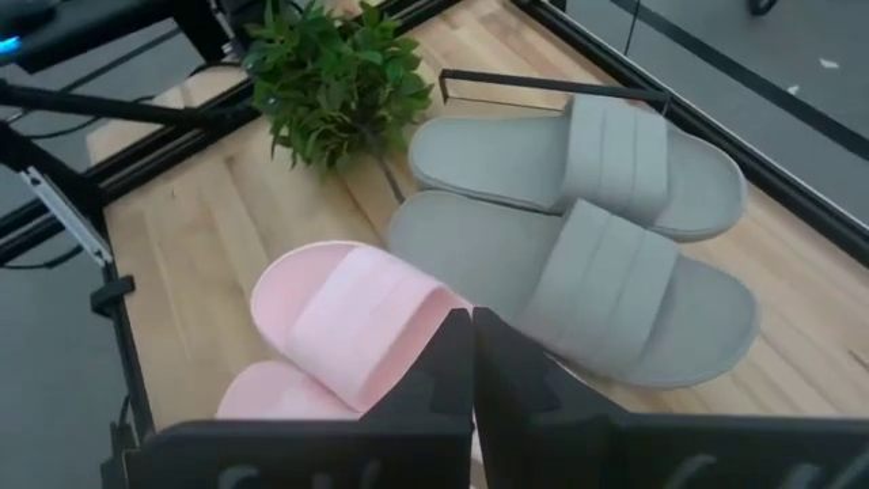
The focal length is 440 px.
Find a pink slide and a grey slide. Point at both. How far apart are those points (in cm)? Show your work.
Pink slide: at (348, 310), depth ≈ 28.2 cm
Grey slide: at (587, 280), depth ≈ 27.1 cm
Difference across the image ≈ 15.1 cm
Depth difference = 28.2 - 27.1 = 1.1 cm
Straight-line distance = sqrt(difference across the image^2 + depth difference^2) = sqrt(15.1^2 + 1.1^2) = 15.1 cm
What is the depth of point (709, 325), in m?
0.280
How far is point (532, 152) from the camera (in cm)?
36.5
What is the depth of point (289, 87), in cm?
50.1
